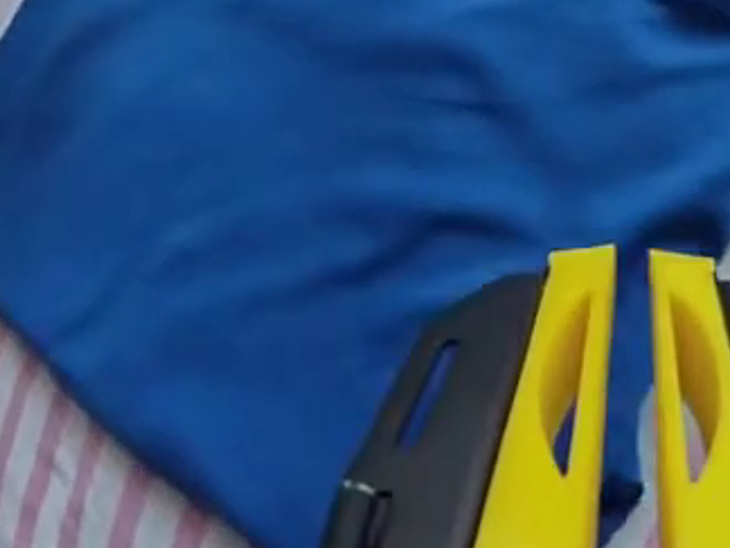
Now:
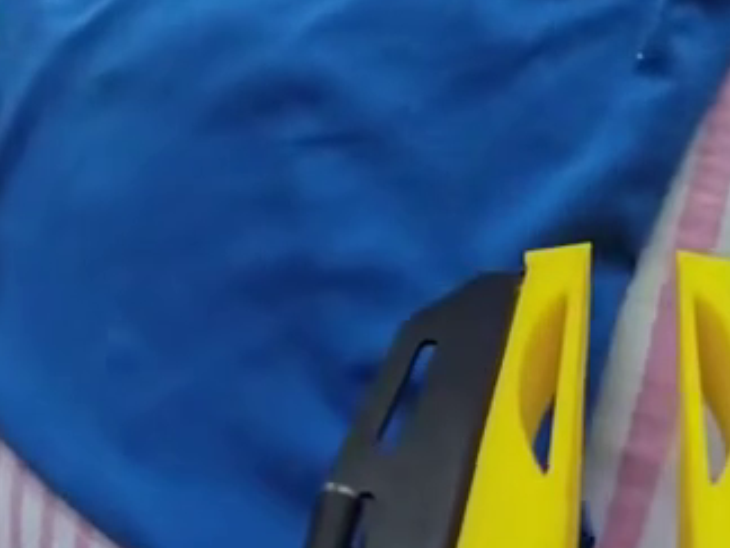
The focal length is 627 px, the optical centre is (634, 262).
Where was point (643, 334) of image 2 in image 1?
out of view
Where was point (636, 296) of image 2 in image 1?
out of view
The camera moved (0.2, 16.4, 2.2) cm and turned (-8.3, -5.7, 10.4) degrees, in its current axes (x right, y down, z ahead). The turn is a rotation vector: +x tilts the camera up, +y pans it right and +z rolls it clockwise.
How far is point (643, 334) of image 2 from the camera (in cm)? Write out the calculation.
In image 1: out of view, so can't triangulate
Depth ~ 19.6 cm
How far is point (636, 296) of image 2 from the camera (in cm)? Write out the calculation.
In image 1: out of view, so can't triangulate
Depth ~ 19.8 cm
